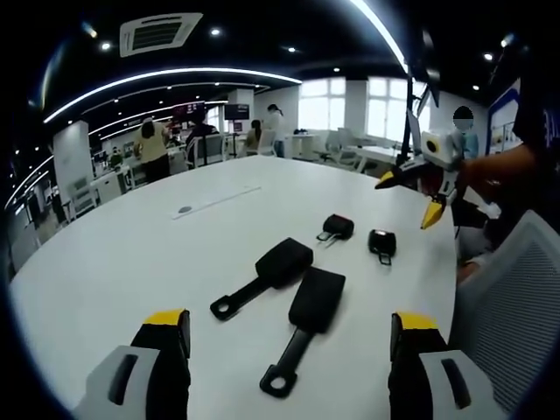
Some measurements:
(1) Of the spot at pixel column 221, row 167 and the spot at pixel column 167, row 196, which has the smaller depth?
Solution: the spot at pixel column 167, row 196
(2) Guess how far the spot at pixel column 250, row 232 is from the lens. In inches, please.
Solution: 14.1 in
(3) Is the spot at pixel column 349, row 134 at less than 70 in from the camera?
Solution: no
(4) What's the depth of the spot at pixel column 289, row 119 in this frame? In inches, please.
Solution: 196.2 in
